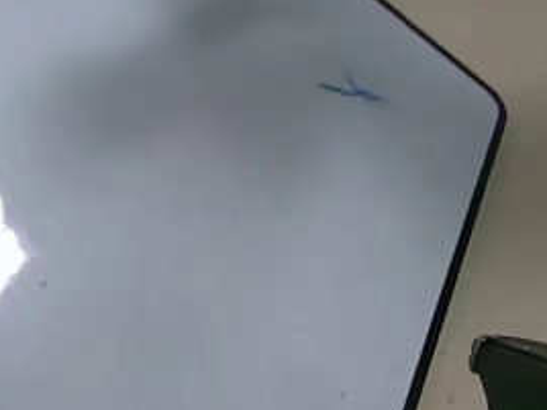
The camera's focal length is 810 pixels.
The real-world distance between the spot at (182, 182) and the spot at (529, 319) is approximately 13 cm.
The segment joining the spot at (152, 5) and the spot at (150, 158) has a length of 7 cm.
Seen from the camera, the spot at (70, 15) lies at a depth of 26 cm.
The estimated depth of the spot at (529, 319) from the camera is 29 cm.
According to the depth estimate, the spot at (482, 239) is 33 cm from the camera.
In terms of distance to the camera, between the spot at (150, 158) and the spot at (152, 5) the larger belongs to the spot at (152, 5).
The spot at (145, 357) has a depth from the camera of 21 cm.
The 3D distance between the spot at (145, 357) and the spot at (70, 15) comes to 12 cm.
